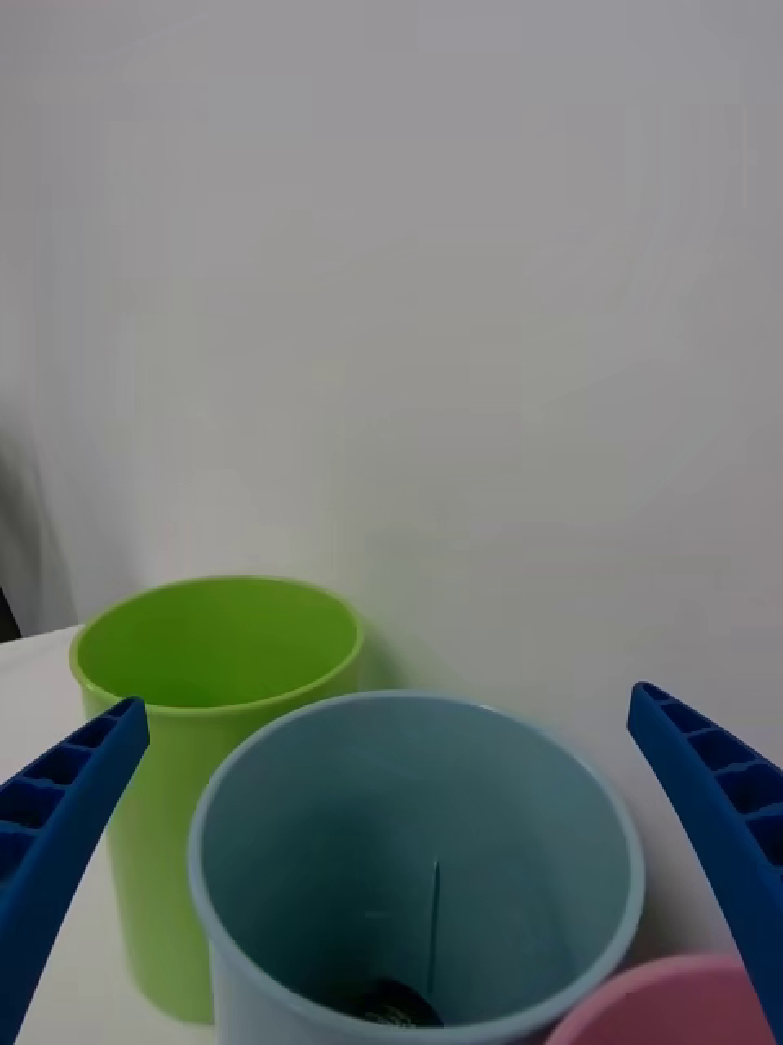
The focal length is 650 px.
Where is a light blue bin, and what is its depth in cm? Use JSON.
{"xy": [245, 916], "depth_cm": 28.8}
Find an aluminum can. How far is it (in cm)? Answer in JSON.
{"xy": [393, 1000], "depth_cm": 35.2}
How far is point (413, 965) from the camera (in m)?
0.35
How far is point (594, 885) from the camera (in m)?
0.25
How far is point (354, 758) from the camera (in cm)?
31.8
